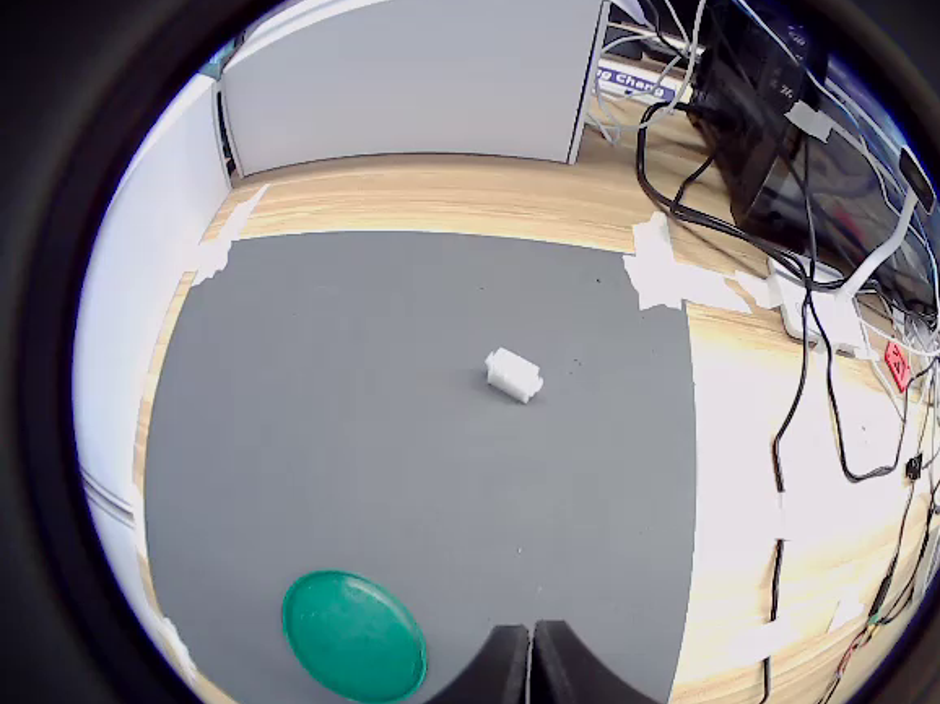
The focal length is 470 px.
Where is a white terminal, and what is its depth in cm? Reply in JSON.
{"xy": [513, 376], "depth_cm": 23.9}
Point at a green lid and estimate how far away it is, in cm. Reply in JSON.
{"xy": [352, 633], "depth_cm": 18.4}
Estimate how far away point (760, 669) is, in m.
0.183
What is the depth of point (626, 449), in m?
0.242
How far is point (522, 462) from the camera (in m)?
0.236
